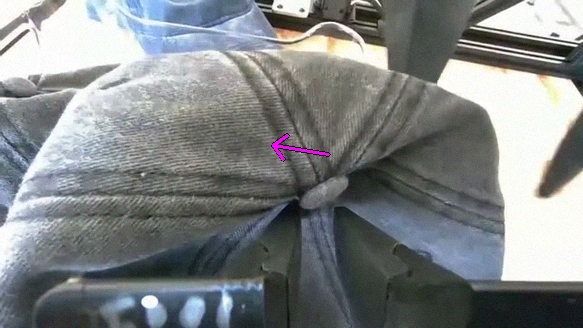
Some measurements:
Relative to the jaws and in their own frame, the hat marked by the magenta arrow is 1.7 centimeters to the left, 3.0 centimeters up and 0.9 centimeters back.
